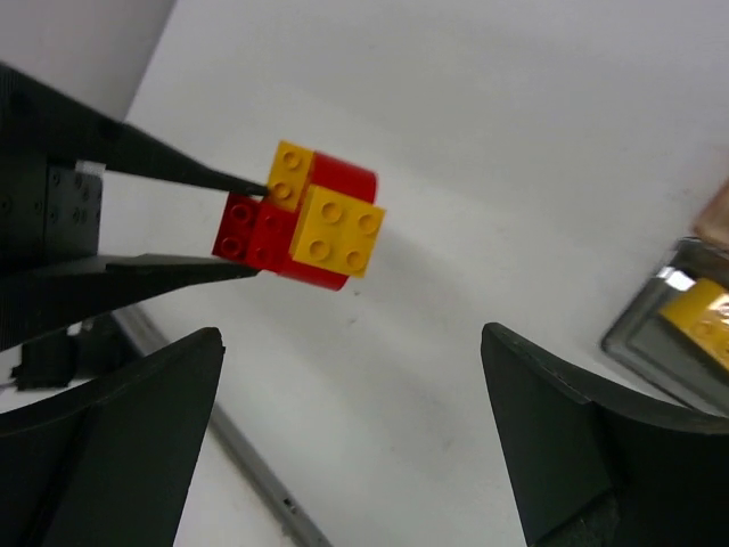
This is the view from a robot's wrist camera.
Which is the closer of the two, point (x=160, y=392) or the greyish tub seen at (x=668, y=331)? -> point (x=160, y=392)
Which one is deeper in the image, point (x=81, y=223) or point (x=443, y=105)? -> point (x=443, y=105)
Quick one: how much further out is point (x=262, y=419) than point (x=395, y=392)? -> 7.6 centimeters
How far off is point (x=425, y=342) from whoever took this picture? -> 38.8 centimeters
how far is point (x=395, y=392) from the greyish tub seen at (x=668, y=331) in real life -> 21.3 centimeters
Find the distance between point (x=654, y=50) and the camera. -> 32.2 centimeters
Point (x=425, y=342) is how far from point (x=81, y=223)? -> 27.0 centimeters
